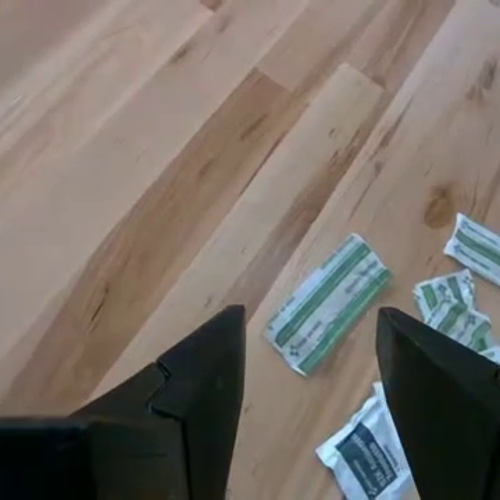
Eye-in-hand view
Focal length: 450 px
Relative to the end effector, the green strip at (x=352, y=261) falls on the right.
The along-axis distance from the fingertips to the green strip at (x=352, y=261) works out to 151 mm.
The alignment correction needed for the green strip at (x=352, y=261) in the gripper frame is 38 mm to the right and 39 mm down.
